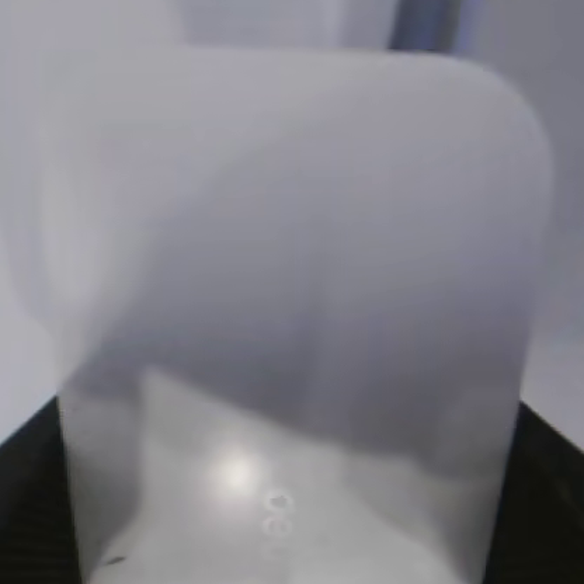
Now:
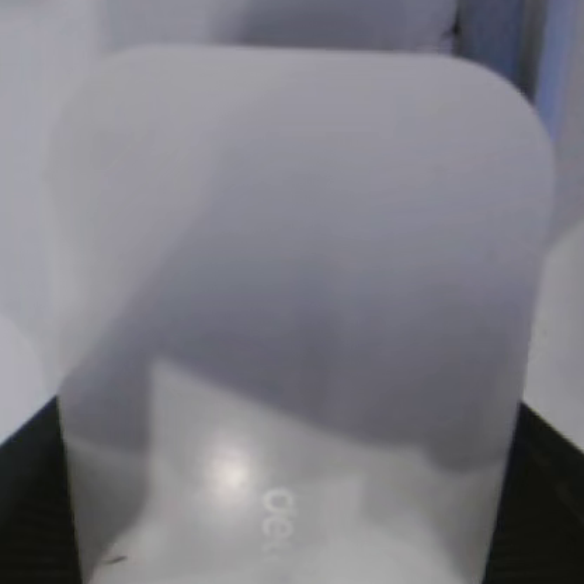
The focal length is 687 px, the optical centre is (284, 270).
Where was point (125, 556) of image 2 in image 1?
moved
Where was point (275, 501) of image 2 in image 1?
moved
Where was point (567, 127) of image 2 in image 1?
[484, 39]
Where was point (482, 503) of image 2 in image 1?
moved
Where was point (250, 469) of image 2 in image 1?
moved
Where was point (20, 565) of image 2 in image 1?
on the gripper
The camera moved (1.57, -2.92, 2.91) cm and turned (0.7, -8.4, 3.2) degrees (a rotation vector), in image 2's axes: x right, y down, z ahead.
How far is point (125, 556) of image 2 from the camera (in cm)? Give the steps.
In image 1: it moved, so can't triangulate
Estimated depth ≈ 10.6 cm
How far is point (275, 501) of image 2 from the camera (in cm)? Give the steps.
In image 1: it moved, so can't triangulate
Estimated depth ≈ 10.1 cm
